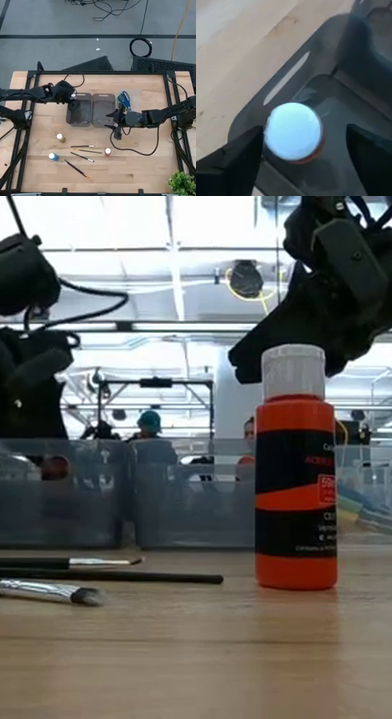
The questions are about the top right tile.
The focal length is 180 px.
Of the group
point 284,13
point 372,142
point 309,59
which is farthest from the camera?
point 284,13

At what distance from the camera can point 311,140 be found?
0.319ft

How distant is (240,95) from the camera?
0.613ft

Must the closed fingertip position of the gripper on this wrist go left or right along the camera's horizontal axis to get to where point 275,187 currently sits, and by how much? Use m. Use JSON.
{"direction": "left", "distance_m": 0.023}

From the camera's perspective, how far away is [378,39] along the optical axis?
234 mm

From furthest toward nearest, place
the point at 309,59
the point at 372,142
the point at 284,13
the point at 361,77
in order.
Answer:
the point at 284,13 > the point at 361,77 > the point at 309,59 > the point at 372,142

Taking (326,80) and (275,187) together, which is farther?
(326,80)

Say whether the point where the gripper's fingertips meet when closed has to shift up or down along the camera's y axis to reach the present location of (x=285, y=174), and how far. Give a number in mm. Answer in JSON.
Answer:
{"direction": "down", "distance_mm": 53}

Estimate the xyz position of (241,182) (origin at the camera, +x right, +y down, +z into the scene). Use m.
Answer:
(-0.022, 0.035, 0.071)

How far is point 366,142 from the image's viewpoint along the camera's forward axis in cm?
8.3

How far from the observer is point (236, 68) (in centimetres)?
19.6

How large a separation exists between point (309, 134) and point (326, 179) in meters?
0.096

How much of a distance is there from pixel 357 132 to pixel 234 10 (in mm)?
211

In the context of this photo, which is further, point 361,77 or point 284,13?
point 284,13

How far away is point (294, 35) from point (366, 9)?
112 mm

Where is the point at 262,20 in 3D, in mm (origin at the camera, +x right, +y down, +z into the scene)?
(-40, -98, 221)

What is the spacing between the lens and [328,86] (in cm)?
20.3

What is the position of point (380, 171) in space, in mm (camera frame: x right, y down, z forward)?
(36, 31, 74)

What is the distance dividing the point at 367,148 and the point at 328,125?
0.347ft

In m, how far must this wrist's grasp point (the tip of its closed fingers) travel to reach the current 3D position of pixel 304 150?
0.016

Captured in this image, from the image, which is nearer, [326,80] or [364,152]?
[364,152]

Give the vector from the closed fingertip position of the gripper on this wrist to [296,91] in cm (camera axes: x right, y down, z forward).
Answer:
(-0.4, -2.7, 8.4)

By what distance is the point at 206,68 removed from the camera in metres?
0.192

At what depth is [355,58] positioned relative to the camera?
0.171 metres

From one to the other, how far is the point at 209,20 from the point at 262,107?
128 millimetres

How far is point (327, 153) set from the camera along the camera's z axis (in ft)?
0.587

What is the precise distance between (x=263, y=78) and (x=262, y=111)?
3.9cm
